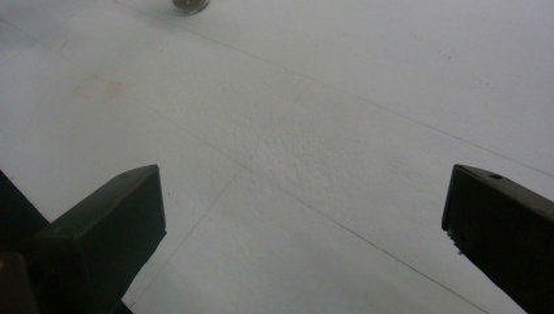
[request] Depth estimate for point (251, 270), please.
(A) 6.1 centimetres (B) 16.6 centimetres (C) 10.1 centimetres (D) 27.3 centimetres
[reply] (B)
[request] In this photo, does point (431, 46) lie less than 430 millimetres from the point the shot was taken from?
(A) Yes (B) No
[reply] (A)
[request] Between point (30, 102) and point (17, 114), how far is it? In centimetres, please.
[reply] 1.5 centimetres.
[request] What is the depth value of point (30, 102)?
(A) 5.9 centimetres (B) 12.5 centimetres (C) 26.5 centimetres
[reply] (C)
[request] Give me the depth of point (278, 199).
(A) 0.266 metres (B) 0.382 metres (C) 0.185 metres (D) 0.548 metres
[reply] (C)
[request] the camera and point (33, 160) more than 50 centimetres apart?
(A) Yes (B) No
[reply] (B)
